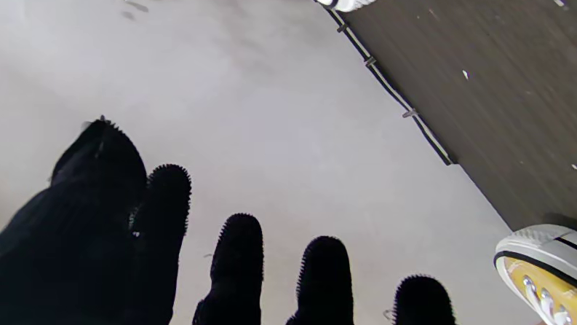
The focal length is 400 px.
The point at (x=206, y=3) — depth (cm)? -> 46.7
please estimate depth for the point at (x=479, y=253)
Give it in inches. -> 18.9
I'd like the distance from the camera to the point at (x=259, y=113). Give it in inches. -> 18.8
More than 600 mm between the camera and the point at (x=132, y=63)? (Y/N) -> N
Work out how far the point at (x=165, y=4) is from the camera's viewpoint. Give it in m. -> 0.463
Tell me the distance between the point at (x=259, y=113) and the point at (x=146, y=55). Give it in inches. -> 6.2
